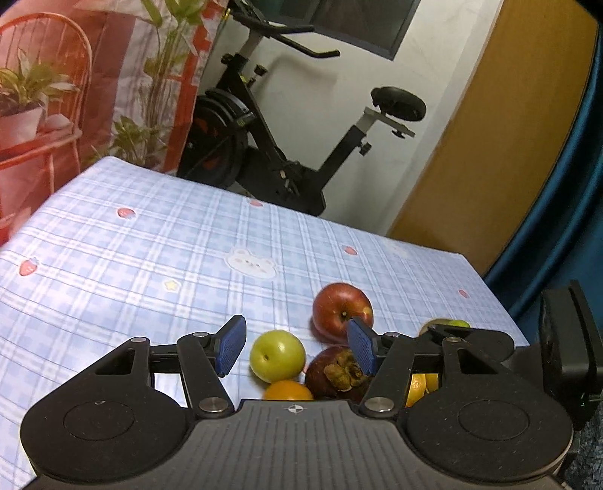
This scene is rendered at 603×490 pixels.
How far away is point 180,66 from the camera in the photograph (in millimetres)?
691

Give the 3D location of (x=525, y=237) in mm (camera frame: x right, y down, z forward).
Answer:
(589, -42, 563)

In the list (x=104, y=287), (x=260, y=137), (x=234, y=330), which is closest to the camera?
(x=234, y=330)

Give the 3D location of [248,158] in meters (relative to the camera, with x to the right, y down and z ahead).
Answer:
(-0.211, -0.380, 1.065)

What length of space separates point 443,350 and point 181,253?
0.265m

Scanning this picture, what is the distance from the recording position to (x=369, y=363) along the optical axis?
0.101m

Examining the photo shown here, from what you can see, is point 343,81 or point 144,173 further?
point 343,81

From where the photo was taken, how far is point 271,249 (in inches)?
13.44

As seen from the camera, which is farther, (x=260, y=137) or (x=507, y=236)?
(x=260, y=137)

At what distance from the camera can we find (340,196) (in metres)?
1.271

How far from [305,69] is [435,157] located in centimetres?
78.9

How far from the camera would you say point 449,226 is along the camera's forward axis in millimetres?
638

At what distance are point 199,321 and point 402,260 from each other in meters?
0.344

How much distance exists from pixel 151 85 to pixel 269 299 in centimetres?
79.0

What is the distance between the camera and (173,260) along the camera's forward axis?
0.268 m

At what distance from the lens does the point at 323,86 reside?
3.477 feet

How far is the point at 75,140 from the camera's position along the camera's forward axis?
52.5cm
